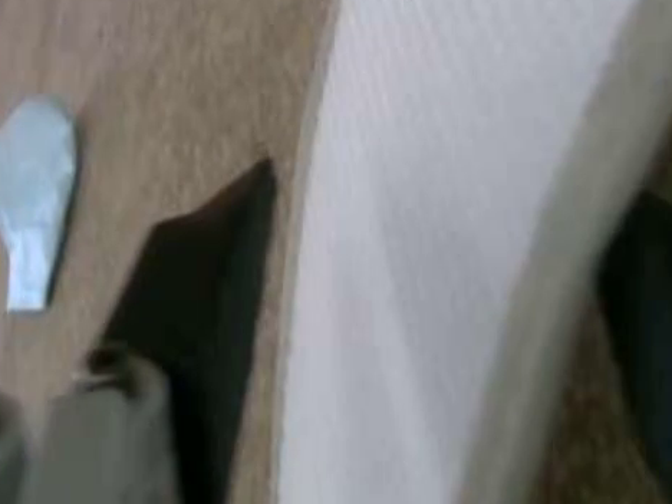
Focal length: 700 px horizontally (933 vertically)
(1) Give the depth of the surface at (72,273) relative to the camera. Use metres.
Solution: around 0.435 m
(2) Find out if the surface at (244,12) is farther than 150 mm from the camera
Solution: yep
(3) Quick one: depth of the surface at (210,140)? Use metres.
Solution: around 0.315 m
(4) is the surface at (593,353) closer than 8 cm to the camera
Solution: nope
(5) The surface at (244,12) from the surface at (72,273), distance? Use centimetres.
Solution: around 19.2 cm
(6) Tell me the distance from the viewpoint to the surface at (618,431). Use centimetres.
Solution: around 12.7 cm
